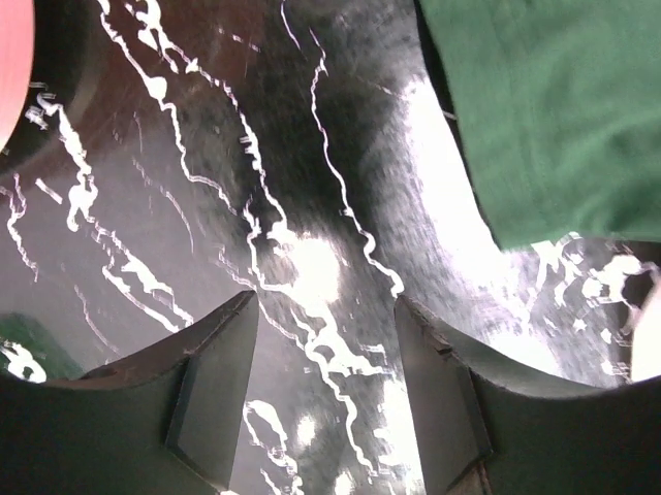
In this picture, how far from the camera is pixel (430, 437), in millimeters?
About 102 mm from the camera.
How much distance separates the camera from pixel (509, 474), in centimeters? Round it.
Estimated at 6 cm.
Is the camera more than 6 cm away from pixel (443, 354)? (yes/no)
yes
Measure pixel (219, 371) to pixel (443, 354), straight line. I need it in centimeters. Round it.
About 5 cm, straight-line.
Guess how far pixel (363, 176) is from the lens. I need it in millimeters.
153 mm, roughly.
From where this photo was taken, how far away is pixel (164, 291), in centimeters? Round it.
I'd estimate 18 cm.
